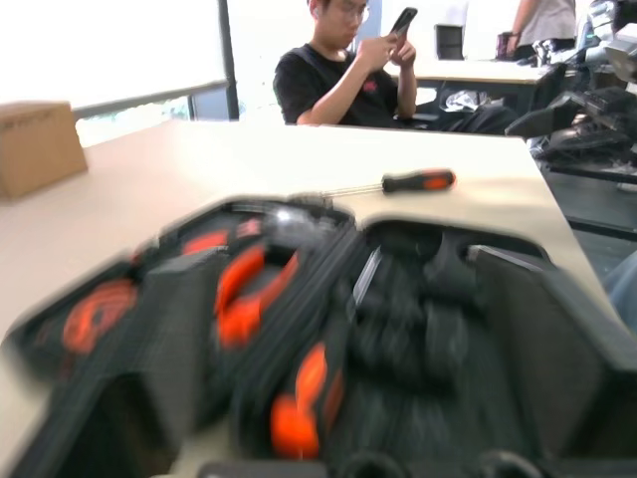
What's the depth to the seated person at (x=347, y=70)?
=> Around 118cm
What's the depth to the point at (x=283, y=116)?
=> Around 120cm
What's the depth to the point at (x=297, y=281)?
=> Around 26cm
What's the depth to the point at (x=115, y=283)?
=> Around 26cm
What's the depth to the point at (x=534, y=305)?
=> Around 8cm
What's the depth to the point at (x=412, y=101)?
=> Around 124cm
